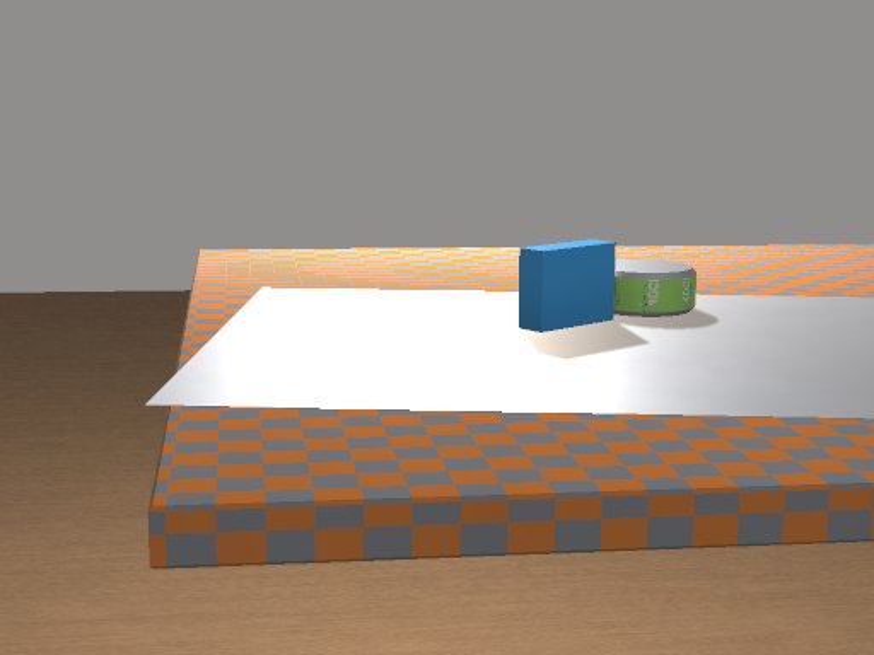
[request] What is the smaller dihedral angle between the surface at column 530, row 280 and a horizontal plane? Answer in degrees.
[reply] 90
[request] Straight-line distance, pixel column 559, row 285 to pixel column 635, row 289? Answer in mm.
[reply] 86
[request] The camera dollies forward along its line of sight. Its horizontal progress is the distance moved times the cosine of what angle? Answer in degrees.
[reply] 11
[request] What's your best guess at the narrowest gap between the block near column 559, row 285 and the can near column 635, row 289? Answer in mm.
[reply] 15
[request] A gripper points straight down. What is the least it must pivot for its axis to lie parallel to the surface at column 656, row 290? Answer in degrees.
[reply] 0
